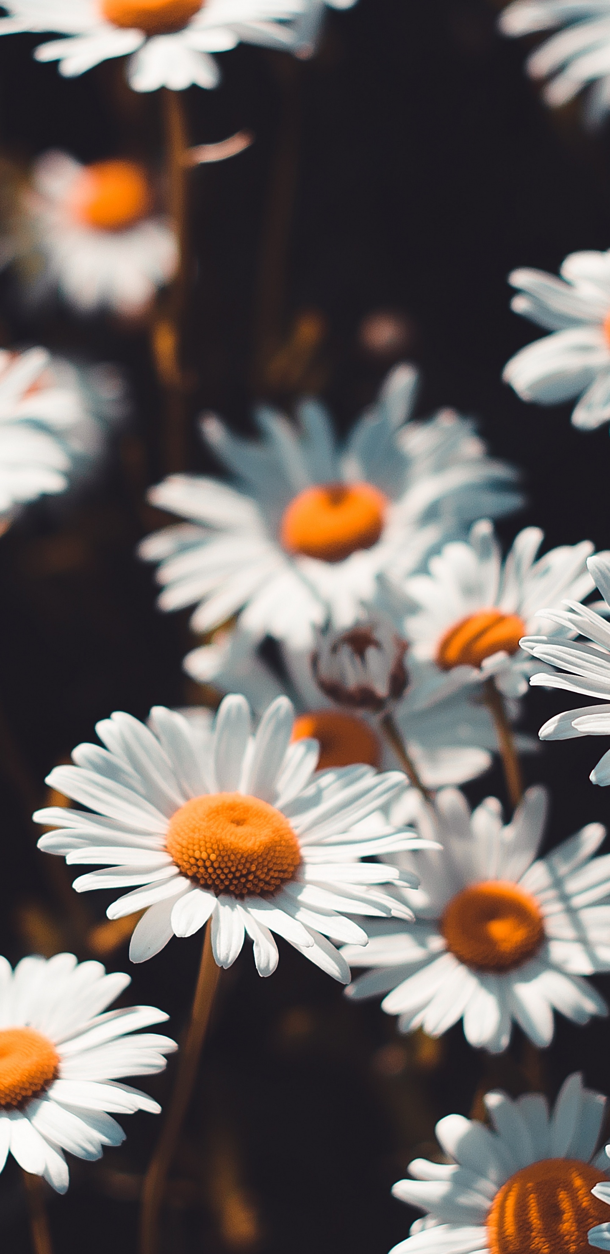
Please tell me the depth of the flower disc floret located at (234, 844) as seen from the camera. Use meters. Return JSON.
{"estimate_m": 0.222}
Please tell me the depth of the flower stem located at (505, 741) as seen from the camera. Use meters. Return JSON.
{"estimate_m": 0.253}
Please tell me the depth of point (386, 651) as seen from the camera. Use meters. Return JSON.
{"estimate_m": 0.254}
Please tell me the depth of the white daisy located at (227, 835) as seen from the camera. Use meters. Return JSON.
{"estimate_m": 0.223}
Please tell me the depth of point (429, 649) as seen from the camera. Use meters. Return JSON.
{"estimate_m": 0.271}
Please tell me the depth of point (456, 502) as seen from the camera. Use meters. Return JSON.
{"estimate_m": 0.324}
